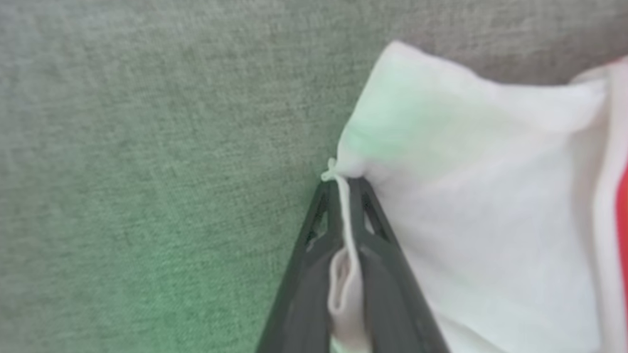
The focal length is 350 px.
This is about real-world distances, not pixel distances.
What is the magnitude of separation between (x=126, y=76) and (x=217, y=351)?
70 millimetres

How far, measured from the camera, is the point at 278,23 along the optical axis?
0.235 ft

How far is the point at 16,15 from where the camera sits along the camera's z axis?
7.4 centimetres

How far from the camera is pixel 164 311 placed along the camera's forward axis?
0.092 metres

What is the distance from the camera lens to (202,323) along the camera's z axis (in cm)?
9.4

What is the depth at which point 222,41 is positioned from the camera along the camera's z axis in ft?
0.240

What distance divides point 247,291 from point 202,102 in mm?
47

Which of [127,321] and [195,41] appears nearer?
[195,41]

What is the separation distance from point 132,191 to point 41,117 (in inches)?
0.99

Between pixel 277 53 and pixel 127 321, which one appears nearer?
pixel 277 53

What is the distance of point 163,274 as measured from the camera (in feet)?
0.293

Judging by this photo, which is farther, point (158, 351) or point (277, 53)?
point (158, 351)

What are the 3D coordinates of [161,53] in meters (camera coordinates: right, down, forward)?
(-0.032, -0.026, 0.074)

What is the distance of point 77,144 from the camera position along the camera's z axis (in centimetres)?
8.1

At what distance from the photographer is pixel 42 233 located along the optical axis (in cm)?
8.7

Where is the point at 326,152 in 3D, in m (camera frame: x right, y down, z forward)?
(0.003, -0.006, 0.081)

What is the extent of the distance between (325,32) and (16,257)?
9.0cm

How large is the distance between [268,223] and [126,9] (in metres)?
0.056

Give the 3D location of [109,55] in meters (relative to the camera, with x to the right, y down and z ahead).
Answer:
(-0.044, -0.026, 0.075)

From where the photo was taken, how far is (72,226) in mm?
86

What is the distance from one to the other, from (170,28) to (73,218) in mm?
49
